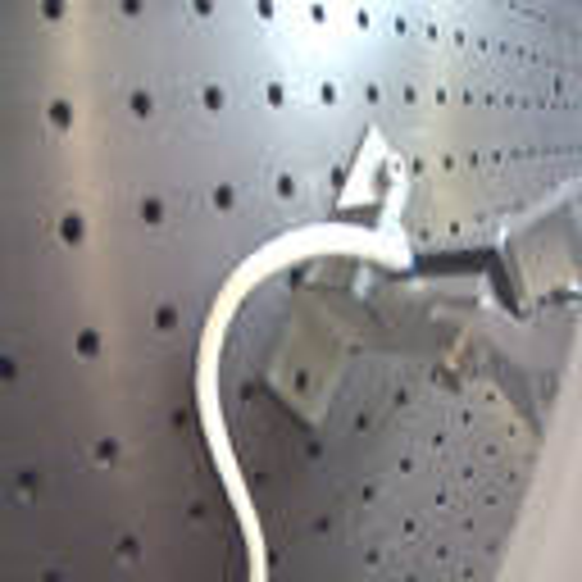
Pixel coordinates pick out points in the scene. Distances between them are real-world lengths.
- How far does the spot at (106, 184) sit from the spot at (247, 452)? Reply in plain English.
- Just about 3 inches.
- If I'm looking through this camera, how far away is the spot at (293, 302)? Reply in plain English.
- Somewhere near 6 inches.
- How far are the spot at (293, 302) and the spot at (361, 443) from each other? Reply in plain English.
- It comes to 2 inches.
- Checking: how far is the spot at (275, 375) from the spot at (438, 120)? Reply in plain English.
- roughly 5 inches
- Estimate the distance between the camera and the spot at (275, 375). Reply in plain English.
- It's 6 inches away.
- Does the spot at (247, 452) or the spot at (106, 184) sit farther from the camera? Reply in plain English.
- The farther one is the spot at (247, 452).
